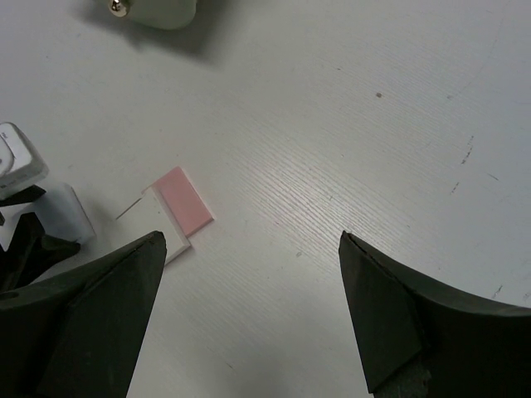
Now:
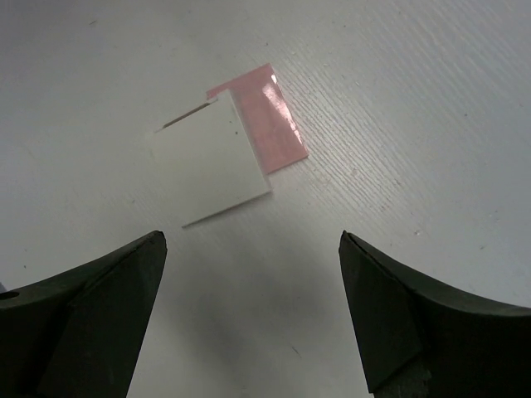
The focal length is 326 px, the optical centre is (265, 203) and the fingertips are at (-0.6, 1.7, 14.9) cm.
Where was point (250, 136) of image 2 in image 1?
[170, 213]
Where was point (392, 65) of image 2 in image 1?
[257, 149]
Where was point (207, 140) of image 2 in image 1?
[141, 221]
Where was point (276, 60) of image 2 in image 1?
[183, 163]
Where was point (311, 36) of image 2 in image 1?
[203, 144]
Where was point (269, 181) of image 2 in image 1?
[188, 241]
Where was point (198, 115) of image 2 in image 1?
[135, 206]
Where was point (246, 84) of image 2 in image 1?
[164, 181]
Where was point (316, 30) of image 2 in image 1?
[205, 140]
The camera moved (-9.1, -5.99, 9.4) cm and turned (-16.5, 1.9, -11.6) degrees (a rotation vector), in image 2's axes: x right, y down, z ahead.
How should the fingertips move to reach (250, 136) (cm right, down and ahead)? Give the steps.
In image 1: (170, 213)
Lens distortion: small
With the camera's turn undone = (170, 213) rotated by (16.5, -1.9, 11.6) degrees = (164, 96)
Parallax in x = 164 − 250 = -86 px
Pixels from centre = 164 − 265 = -101 px
Depth = (focal length × move right − pixels from centre × move ahead) / parallax = (326 × (-9.1) − (-101) × 9.4) / (-86) = (-2966.6 − (-949.4)) / (-86) = -2017.2 / (-86) = 23.5 cm
Right of the camera = (x − centre x) × depth / focal length = (250 − 265) × 23.5 / 326 = -1.1 cm
Down from the camera = (y − centre y) × depth / focal length = (136 − 203) × 23.5 / 326 = -4.8 cm
From the fingertips = (right, down, depth) − fingertips = (-1.1, -4.8, 23.5) − (-0.6, 1.7, 14.9) = (-0.5, -6.5, 8.6) cm
Is that point where the fingertips would close? no
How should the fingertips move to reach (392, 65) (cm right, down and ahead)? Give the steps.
In image 1: (257, 149)
Lens distortion: small
With the camera's turn undone = (257, 149) rotated by (16.5, -1.9, 11.6) degrees = (267, 44)
Parallax in x = 267 − 392 = -125 px
Pixels from centre = 267 − 265 = 2 px
Depth = (focal length × move right − pixels from centre × move ahead) / parallax = (326 × (-9.1) − 2 × 9.4) / (-125) = (-2966.6 − 18.8) / (-125) = -2985.4 / (-125) = 23.9 cm
Right of the camera ≈ 9.4 cm
Down from the camera ≈ -10.3 cm
From the fingertips = (right, down, depth) − fingertips = (9.4, -10.3, 23.9) − (-0.6, 1.7, 14.9) = (10.0, -12.0, 9.0) cm
Is that point where the fingertips would close? no
